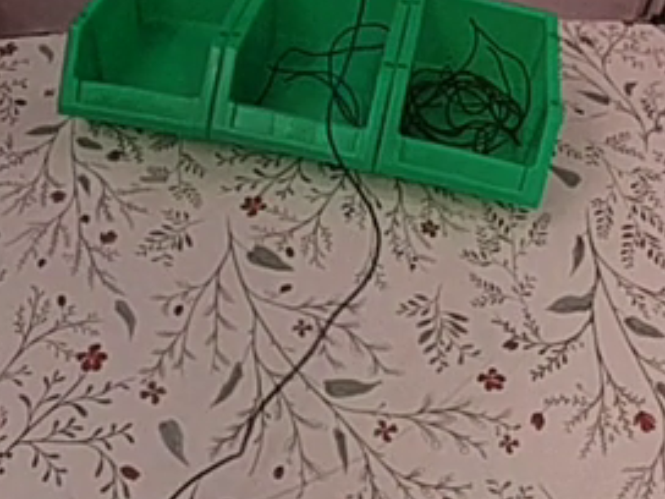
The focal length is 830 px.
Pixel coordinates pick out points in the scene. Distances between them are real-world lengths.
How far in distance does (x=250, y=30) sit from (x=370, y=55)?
0.146m

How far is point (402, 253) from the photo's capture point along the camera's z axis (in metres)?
0.575

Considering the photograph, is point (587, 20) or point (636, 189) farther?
point (587, 20)

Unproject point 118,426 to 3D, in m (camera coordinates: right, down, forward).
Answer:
(-0.125, 0.103, 0.469)

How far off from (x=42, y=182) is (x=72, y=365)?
0.163 m

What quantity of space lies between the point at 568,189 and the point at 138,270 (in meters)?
0.332

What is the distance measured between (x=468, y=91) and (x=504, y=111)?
0.036 metres

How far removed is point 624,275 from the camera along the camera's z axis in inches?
22.93

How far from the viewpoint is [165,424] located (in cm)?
47.3

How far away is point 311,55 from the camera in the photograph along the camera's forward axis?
0.710 meters

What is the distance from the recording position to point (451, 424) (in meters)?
0.491

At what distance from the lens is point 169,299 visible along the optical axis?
0.532 meters

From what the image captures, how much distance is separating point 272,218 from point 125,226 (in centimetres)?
10.3

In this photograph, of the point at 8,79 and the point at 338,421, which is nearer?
the point at 338,421

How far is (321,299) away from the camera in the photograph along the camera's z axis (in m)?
0.543

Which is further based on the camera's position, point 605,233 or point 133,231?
point 605,233

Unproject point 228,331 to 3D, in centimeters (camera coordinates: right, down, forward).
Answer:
(-6.5, 5.1, 52.0)

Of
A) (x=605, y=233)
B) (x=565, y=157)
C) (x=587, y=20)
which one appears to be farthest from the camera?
(x=587, y=20)

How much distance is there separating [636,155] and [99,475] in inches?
19.50

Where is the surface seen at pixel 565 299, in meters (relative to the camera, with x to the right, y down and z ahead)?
(0.162, 0.034, 0.563)

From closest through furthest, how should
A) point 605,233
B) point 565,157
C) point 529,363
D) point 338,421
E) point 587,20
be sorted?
point 338,421 → point 529,363 → point 605,233 → point 565,157 → point 587,20

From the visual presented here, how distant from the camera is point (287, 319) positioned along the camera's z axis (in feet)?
1.738

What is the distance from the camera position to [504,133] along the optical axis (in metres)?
0.660
